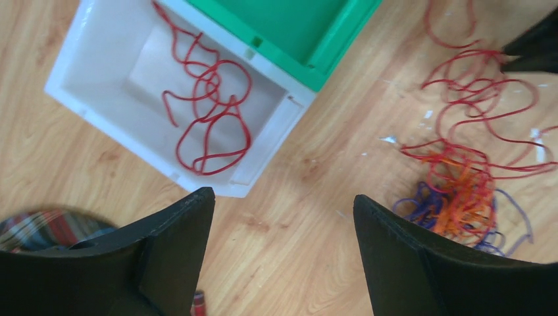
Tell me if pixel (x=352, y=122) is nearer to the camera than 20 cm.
No
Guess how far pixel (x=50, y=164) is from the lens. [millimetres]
Around 326 mm
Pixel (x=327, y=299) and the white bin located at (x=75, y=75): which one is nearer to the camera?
The white bin located at (x=75, y=75)
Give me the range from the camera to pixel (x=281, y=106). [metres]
Around 0.241 m
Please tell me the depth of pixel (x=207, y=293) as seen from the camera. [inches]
Around 13.7 in
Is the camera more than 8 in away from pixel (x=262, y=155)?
Yes
